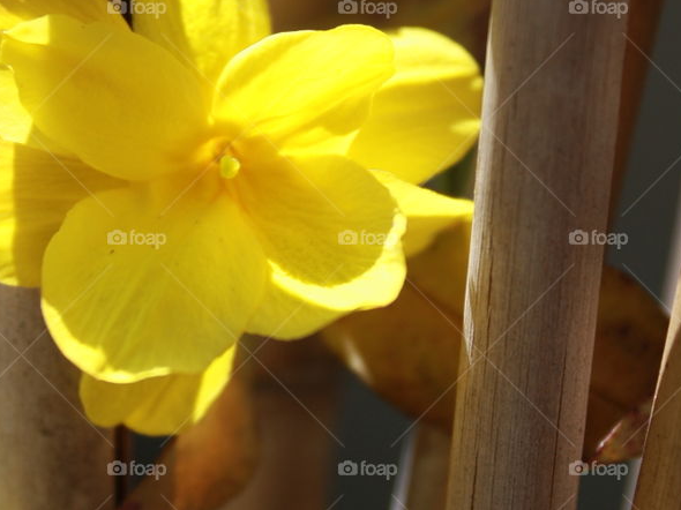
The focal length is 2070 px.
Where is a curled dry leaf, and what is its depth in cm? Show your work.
Position in the image: (434, 343)
Edges: (326, 330), (659, 357)
Span in the image = √((659 − 326)² + (357 − 330)²) = 334 px
True span ≈ 2.8 cm
Distance = focal length × true span ÷ span in the image = 2070 × 2.8 ÷ 334 = 17.4 cm
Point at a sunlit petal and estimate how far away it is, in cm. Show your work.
Position in the image: (152, 280)
Edges: (45, 313), (261, 250)
Span in the image = √((261 − 45)² + (313 − 250)²) = 225 px
True span ≈ 1.6 cm
Distance = focal length × true span ÷ span in the image = 2070 × 1.6 ÷ 225 = 14.7 cm
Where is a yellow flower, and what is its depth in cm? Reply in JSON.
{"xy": [195, 159], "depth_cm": 15.5}
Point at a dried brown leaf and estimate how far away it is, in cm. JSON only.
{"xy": [192, 474], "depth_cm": 17.0}
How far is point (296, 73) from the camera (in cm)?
15.1
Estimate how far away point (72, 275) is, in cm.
14.9
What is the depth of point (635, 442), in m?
0.16
